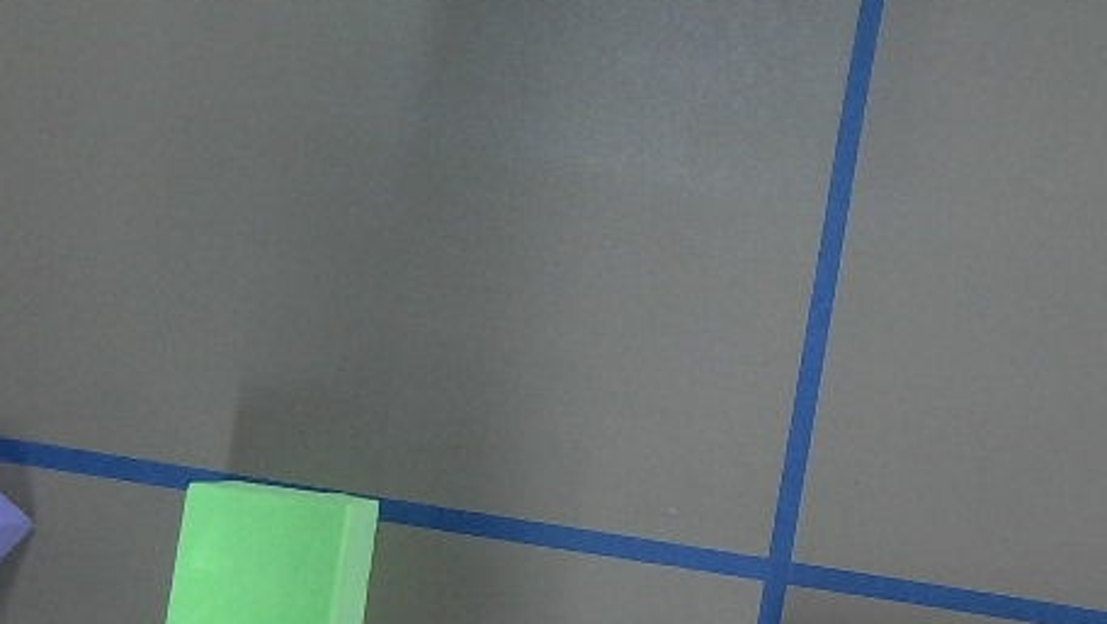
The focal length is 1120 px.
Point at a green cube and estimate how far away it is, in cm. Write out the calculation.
Position in the image: (273, 569)
Opposite edges: (179, 559), (366, 583)
Apparent span = √((366 - 179)² + (583 - 559)²) = 189 px
Physical span ≈ 7.1 cm
Distance from the camera = focal length × physical span / apparent span = 1120 × 7.1 / 189 = 42.1 cm
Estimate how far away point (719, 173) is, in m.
0.489
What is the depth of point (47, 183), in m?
0.473
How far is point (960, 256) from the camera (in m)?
0.495
